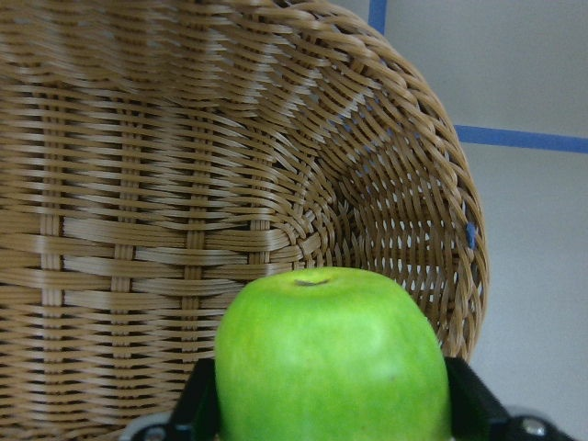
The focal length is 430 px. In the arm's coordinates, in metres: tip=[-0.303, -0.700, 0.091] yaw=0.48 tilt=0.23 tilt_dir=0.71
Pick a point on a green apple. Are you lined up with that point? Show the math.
Green apple: pixel (330, 359)
Going straight down, the gripper lands at: (327, 374)
Offset right in the picture ≈ -0.008 m
Offset up in the picture ≈ 0.018 m
Picture right, in the arm's axes = (cos(yaw), sin(yaw)) = (cos(0.48), sin(0.48)) = (0.887, 0.462)
Picture up, in the arm's axes = (-sin(yaw), cos(yaw)) = (-0.462, 0.887)
Move = offset right × picture right + offset up × picture up = -0.008 × (0.887, 0.462) + 0.018 × (-0.462, 0.887) = (-0.015, 0.012) m
Goal = tip + move = (-0.303, -0.700) + (-0.015, 0.012) = (-0.318, -0.688) m
Distance to move = √((-0.015)² + 0.012²) = 0.019 m
Lined up (within 0.02 m)? 0.019 < 0.02, so yes
